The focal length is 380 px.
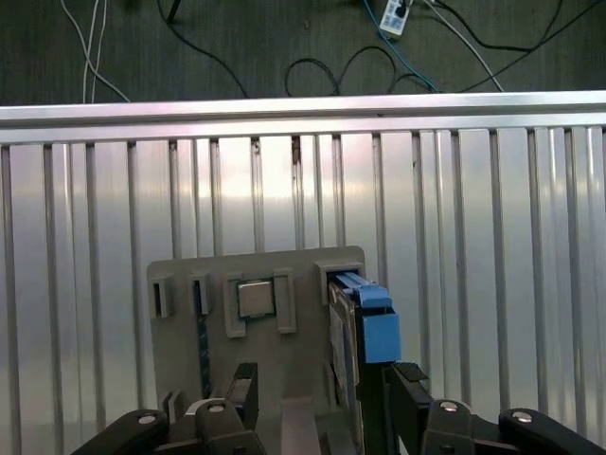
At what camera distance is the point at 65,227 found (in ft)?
1.18

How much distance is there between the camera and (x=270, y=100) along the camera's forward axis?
36.9 cm

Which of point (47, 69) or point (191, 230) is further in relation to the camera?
point (47, 69)

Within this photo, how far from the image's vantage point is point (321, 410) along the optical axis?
0.36 m

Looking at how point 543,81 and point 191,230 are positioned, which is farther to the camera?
point 543,81

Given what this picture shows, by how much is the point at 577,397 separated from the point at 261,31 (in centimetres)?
123.8

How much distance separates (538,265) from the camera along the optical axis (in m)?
0.38

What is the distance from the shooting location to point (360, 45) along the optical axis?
1.23m

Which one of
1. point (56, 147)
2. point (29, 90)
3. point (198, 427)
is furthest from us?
point (29, 90)

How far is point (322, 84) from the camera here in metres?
1.22

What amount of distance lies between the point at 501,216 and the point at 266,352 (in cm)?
27.0

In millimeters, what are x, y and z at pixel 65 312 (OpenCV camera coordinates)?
(-226, 77, 358)

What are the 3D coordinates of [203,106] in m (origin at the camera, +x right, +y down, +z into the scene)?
(-0.095, -0.122, 0.365)

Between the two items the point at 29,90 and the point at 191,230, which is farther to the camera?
the point at 29,90

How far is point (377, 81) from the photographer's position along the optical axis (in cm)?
123.3

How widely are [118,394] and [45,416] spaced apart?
2.81 inches

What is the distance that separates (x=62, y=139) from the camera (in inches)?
14.13

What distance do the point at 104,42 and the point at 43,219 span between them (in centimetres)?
110.2

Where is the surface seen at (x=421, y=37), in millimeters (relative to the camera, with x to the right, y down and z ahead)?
(403, -647, 1241)

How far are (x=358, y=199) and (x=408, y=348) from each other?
156 millimetres

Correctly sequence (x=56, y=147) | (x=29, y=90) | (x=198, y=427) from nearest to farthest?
(x=198, y=427)
(x=56, y=147)
(x=29, y=90)

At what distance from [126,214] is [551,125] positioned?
43.5cm

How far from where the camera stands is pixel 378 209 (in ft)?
1.24
